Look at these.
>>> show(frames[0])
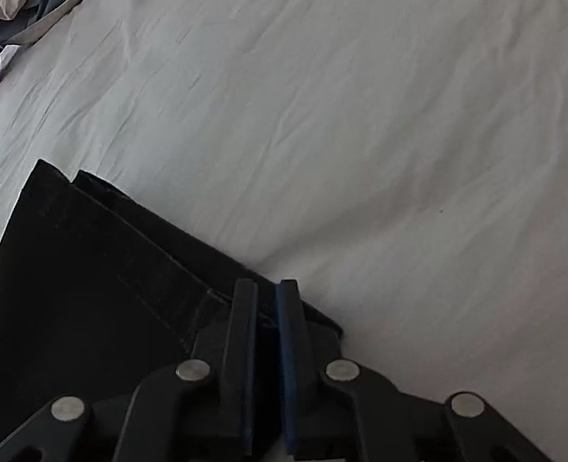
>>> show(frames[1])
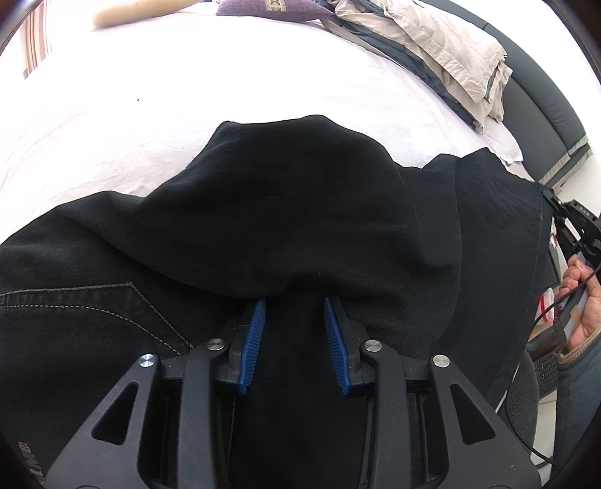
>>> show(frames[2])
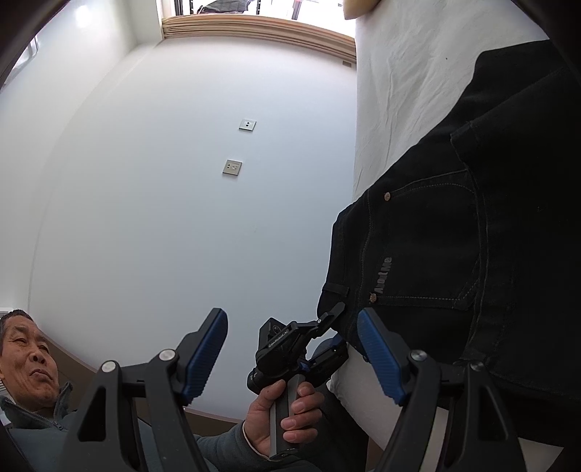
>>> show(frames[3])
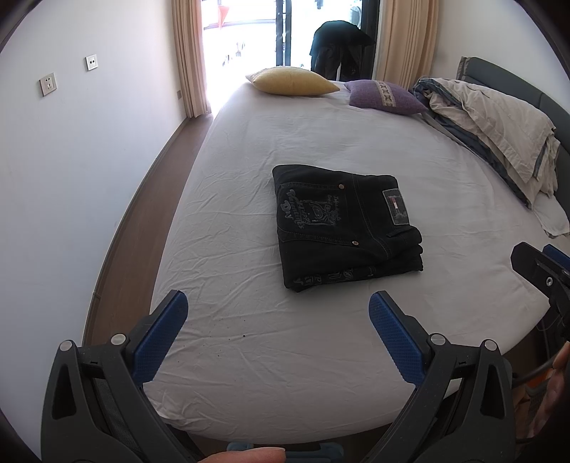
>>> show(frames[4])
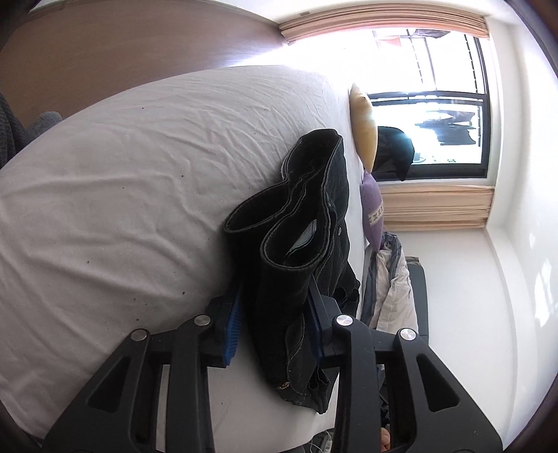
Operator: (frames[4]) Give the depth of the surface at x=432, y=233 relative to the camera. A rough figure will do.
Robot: 256 centimetres.
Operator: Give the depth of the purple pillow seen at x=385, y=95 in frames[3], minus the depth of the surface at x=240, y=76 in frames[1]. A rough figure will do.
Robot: 59 centimetres.
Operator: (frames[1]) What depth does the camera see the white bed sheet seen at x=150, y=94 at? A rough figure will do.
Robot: 20 centimetres.
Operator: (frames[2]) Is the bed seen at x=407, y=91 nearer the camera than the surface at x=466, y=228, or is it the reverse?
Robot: The surface at x=466, y=228.
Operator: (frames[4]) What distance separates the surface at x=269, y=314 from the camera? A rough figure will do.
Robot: 10 centimetres.
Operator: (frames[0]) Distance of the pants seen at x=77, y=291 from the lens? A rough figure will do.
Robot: 19 centimetres.
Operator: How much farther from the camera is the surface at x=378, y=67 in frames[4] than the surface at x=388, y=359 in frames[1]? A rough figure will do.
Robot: 193 centimetres.
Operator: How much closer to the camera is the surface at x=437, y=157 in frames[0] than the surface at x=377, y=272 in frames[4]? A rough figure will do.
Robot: 116 centimetres.
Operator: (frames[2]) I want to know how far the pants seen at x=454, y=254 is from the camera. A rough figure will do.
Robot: 15 centimetres.
